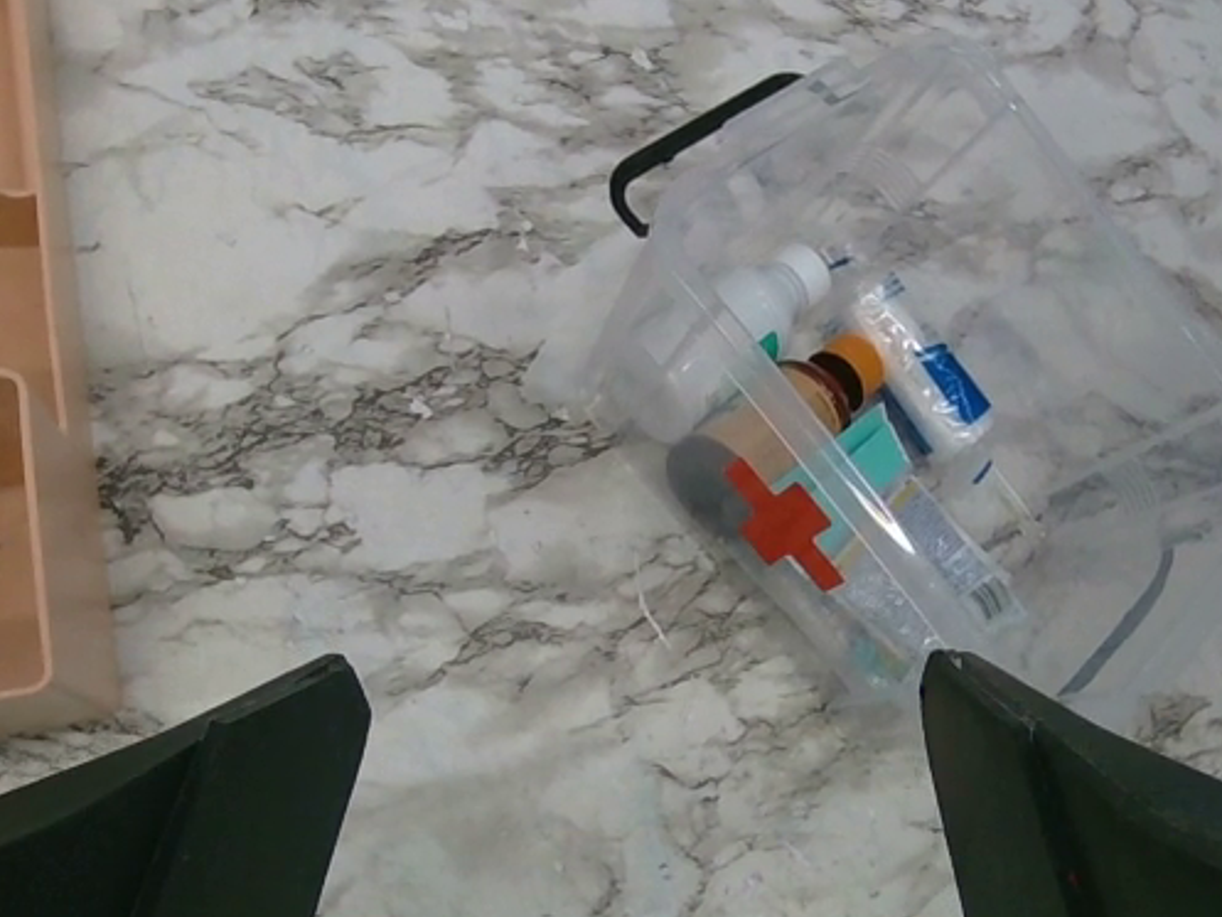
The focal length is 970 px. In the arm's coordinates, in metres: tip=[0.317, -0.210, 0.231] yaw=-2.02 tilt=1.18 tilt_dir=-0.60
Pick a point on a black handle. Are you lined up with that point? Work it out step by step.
Black handle: at (660, 153)
Where the gripper would land if it went straight down: (457, 764)
Offset right in the image ≈ 0.046 m
Offset up in the image ≈ 0.202 m
Image right, in the arm's axes = (cos(yaw), sin(yaw)) = (cos(-2.02), sin(-2.02)) = (-0.434, -0.901)
Image up, in the arm's axes = (-sin(yaw), cos(yaw)) = (0.901, -0.434)
Move = offset right × image right + offset up × image up = 0.046 × (-0.434, -0.901) + 0.202 × (0.901, -0.434) = (0.162, -0.129) m
Goal = tip + move = (0.317, -0.210) + (0.162, -0.129) = (0.479, -0.339) m
Distance to move = √(0.162² + (-0.129)²) = 0.207 m
Lined up (within 0.02 m)? 0.207 ≥ 0.02, so no
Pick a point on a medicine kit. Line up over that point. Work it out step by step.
Medicine kit: at (888, 357)
Where the gripper would land if it went straight down: (457, 764)
Offset right in the image ≈ 0.168 m
Offset up in the image ≈ 0.171 m
Image right, in the arm's axes = (cos(yaw), sin(yaw)) = (cos(-2.02), sin(-2.02)) = (-0.434, -0.901)
Image up, in the arm's axes = (-sin(yaw), cos(yaw)) = (0.901, -0.434)
Move = offset right × image right + offset up × image up = 0.168 × (-0.434, -0.901) + 0.171 × (0.901, -0.434) = (0.081, -0.226) m
Goal = tip + move = (0.317, -0.210) + (0.081, -0.226) = (0.398, -0.436) m
Distance to move = √(0.081² + (-0.226)²) = 0.240 m
Lined up to begin with (within 0.02 m)? 0.240 ≥ 0.02, so no
